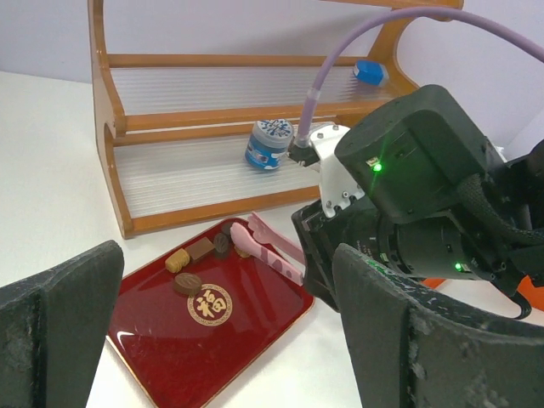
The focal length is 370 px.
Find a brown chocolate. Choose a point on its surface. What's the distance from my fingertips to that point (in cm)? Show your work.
Where the fingertips would meet: pixel (226, 249), depth ≈ 14.9 cm
Brown chocolate: pixel (188, 282), depth ≈ 45.0 cm
Forward = object depth - fingertip depth = 45.0 - 14.9 = 30.1 cm
Right of the fingertips ≈ -5.9 cm
Down from the fingertips ≈ 7.6 cm
Straight-line distance = √(forward² + right² + down²) = √(30.1² + (-5.9)² + 7.6²) = 31.6 cm
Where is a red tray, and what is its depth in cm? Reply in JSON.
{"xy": [185, 348], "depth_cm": 41.0}
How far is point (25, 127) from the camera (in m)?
0.569
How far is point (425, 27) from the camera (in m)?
0.667
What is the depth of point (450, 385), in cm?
6.6
